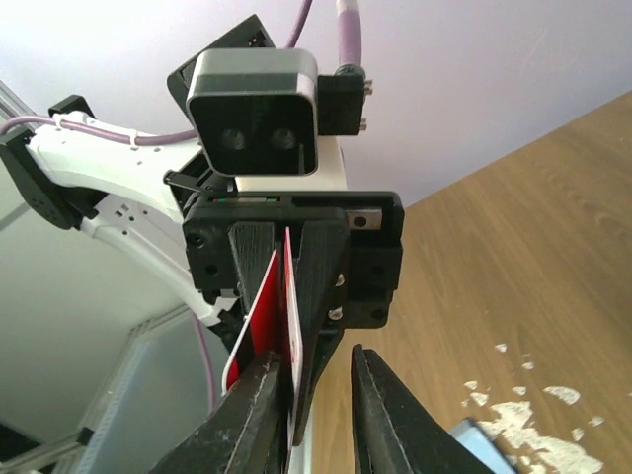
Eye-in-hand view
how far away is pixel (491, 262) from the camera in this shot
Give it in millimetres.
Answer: About 504 mm.
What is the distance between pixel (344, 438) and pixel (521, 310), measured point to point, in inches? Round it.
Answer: My estimate is 10 in.
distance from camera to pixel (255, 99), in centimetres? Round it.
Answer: Pixel (255, 99) sits about 12 cm away.
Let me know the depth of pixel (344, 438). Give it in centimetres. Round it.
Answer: Close to 44 cm.
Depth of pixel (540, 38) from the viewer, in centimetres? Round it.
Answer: Roughly 61 cm.
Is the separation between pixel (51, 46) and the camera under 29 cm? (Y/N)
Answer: N
